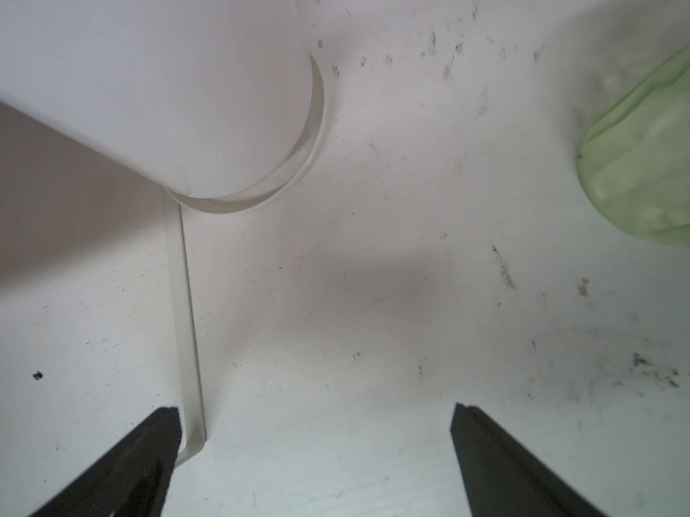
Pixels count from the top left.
measured depth of the green jar at (653,147) ... 10.9 cm
Image up/down needed from the tool axis for the green jar at (653,147) ... Up
left/right shift for the green jar at (653,147) ... 12.7 cm to the right
